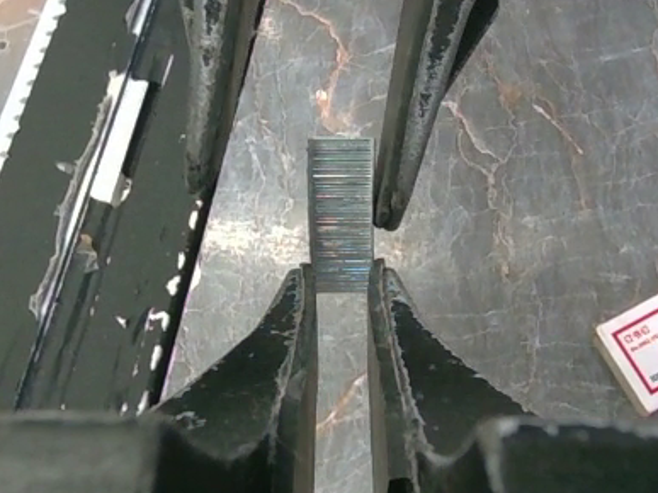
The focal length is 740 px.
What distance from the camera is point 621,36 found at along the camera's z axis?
345mm

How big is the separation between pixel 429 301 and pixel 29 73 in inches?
9.97

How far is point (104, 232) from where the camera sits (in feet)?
1.197

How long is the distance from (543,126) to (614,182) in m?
0.042

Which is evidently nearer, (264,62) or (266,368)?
(266,368)

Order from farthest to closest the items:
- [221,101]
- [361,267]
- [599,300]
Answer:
1. [599,300]
2. [361,267]
3. [221,101]

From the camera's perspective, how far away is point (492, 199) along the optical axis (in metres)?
0.331

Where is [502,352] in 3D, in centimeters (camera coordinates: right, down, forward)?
(7.3, 4.4, 30.9)

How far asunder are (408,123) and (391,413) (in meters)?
0.064

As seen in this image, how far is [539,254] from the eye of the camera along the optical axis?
1.047ft

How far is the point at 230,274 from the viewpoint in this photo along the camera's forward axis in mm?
345

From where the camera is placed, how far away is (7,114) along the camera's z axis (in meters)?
0.397

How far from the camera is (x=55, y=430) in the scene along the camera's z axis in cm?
3.5

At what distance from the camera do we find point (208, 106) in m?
0.129

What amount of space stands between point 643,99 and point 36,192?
11.84 inches

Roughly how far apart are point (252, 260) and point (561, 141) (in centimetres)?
15.3

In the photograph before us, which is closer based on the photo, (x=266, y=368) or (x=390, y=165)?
(x=266, y=368)

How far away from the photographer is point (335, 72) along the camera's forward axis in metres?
0.370

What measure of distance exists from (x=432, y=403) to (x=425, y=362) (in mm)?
15

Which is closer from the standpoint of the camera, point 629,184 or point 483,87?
point 629,184

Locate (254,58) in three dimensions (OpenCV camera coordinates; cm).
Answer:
(-3.9, -9.9, 38.2)

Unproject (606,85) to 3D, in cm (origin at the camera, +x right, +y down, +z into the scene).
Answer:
(13.1, -7.6, 33.8)

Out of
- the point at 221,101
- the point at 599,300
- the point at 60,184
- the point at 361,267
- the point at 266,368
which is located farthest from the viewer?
the point at 60,184
